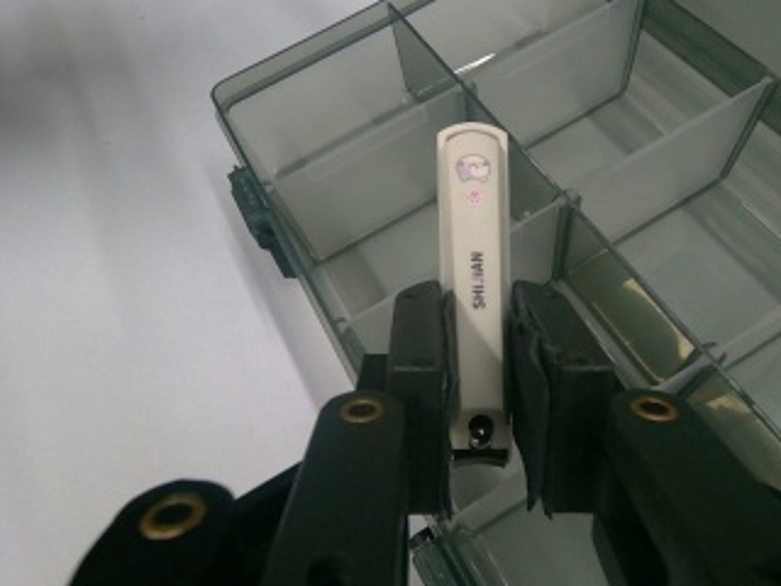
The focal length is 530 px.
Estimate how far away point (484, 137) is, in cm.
9.5
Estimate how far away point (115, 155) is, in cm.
21.7
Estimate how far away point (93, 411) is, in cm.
16.8
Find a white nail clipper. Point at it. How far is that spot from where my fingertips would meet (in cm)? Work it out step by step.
Where the fingertips would meet: at (472, 333), depth: about 11.2 cm
White nail clipper: at (472, 142), depth: about 9.4 cm
Forward = object depth - fingertip depth = 9.4 - 11.2 = -1.8 cm
Right of the fingertips: about -0.1 cm
Down from the fingertips: about -3.5 cm
Distance = sqrt(forward^2 + right^2 + down^2) = sqrt((-1.8)^2 + (-0.1)^2 + (-3.5)^2) = 3.9 cm
